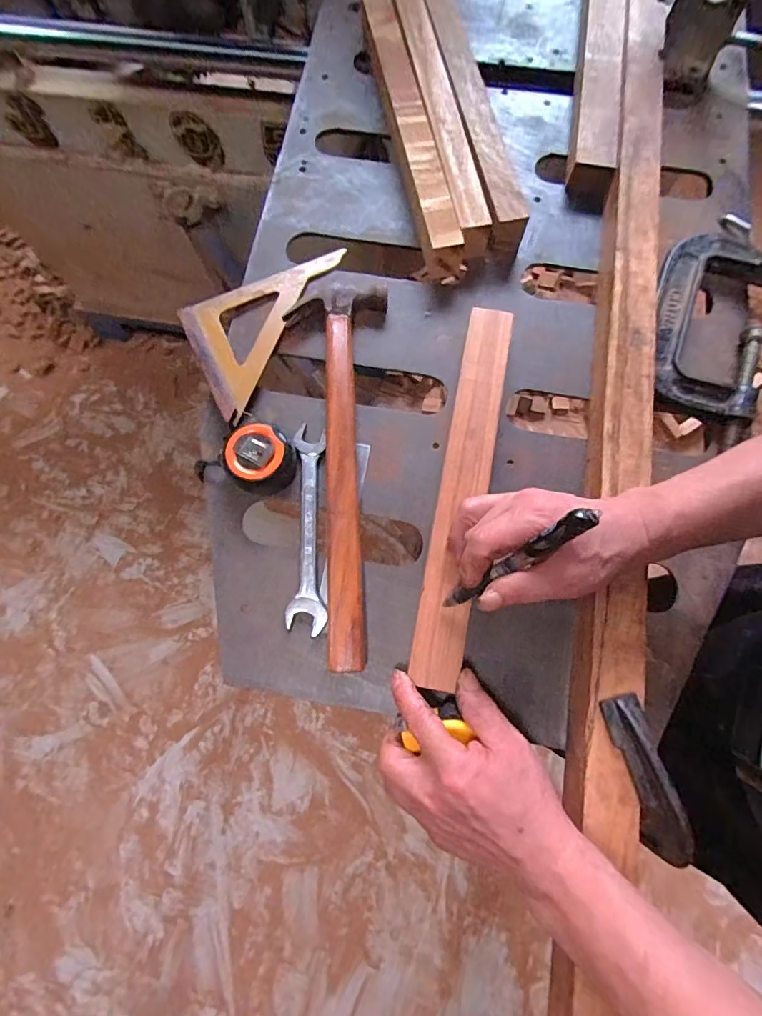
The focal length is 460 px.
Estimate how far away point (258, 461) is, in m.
0.398
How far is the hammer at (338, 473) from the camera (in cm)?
41.9
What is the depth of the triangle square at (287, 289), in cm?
46.1
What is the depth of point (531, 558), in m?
0.310
